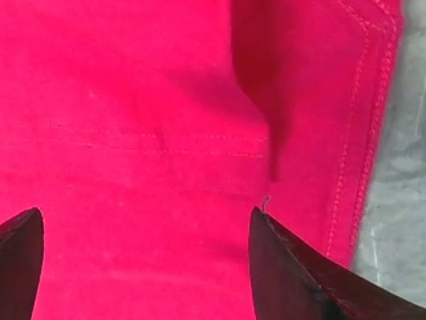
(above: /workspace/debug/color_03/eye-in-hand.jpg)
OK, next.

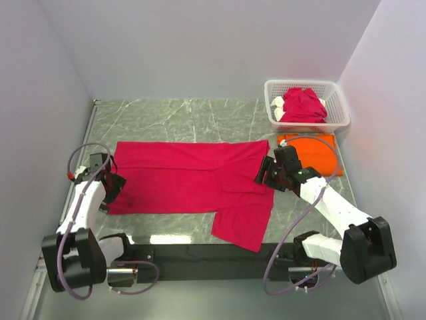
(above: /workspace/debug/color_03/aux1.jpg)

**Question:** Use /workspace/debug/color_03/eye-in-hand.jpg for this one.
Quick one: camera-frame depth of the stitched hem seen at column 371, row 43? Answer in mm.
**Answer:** 172 millimetres

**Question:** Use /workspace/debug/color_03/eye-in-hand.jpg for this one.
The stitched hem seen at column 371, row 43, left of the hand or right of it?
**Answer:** right

